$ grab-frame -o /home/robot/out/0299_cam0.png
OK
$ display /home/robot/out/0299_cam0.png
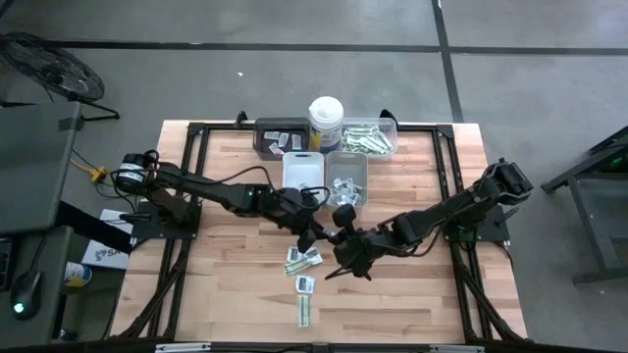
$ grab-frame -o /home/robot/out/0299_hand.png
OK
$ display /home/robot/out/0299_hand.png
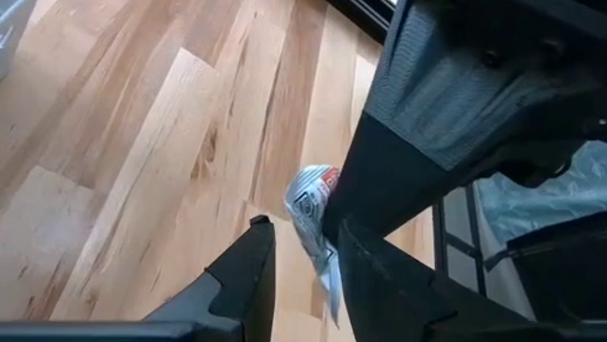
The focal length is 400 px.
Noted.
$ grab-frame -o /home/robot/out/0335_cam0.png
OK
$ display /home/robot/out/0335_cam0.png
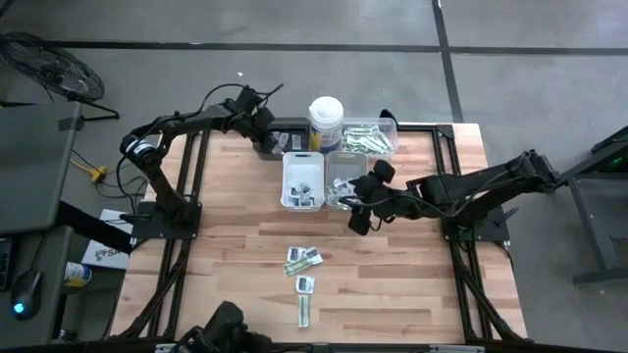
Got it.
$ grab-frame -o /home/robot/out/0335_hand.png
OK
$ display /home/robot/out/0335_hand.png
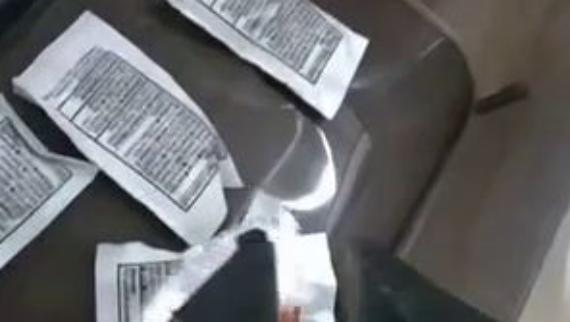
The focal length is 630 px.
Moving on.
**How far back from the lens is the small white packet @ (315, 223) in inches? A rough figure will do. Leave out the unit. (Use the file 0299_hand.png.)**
5

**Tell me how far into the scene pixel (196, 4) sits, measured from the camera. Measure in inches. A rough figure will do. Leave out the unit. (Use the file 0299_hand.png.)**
14

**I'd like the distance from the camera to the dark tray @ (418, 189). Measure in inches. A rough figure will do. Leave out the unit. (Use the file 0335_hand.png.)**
8

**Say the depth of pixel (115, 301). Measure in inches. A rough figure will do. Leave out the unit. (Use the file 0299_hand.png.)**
8

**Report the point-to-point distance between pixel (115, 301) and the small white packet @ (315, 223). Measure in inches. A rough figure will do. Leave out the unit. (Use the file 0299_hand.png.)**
6

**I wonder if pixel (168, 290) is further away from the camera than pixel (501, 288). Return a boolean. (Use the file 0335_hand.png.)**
false

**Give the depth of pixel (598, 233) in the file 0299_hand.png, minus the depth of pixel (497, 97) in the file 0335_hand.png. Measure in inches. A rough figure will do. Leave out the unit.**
59

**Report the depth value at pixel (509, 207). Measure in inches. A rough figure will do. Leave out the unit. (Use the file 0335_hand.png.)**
8

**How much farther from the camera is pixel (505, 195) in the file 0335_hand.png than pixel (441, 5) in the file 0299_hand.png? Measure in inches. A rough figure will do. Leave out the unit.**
3

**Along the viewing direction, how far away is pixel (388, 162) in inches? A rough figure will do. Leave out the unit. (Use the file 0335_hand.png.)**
7

